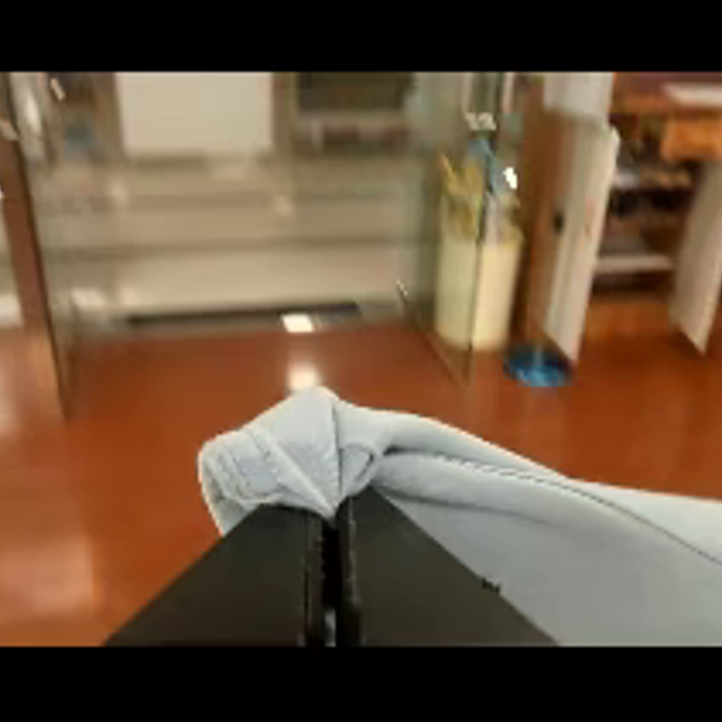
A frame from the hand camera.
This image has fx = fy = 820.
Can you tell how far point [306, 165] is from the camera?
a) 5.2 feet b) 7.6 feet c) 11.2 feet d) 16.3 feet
c) 11.2 feet
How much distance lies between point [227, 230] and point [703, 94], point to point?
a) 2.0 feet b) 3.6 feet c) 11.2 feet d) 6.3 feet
d) 6.3 feet
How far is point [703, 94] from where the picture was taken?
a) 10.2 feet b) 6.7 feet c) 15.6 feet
a) 10.2 feet
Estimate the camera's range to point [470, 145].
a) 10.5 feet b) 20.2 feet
a) 10.5 feet
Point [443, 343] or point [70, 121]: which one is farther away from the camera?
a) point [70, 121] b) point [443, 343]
b) point [443, 343]
